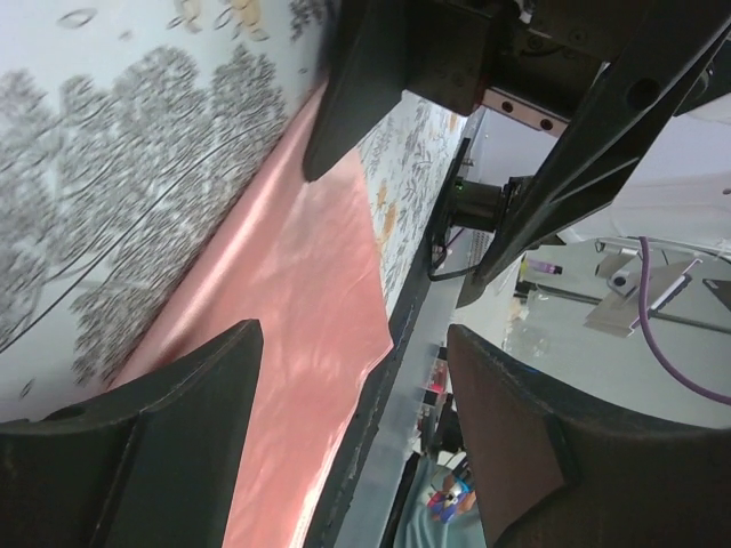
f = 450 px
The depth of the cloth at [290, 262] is 0.21m.
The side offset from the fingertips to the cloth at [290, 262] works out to 0.03m to the left.
